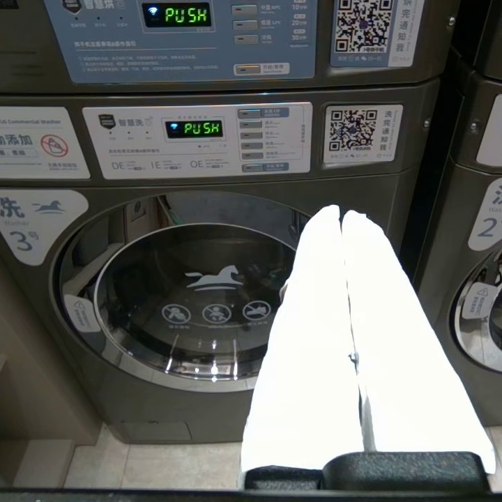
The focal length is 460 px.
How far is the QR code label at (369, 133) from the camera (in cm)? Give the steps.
Physical size: about 9.8 cm
Edge pixels: (326, 133), (398, 133)
Size in pixels = 398 - 326 = 72 px
Depth = focal length * physical size / size in pixels = 460 * 9.8 / 72 = 62.6 cm
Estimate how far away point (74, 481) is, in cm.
114.9
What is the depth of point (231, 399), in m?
1.059
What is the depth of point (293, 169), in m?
0.637
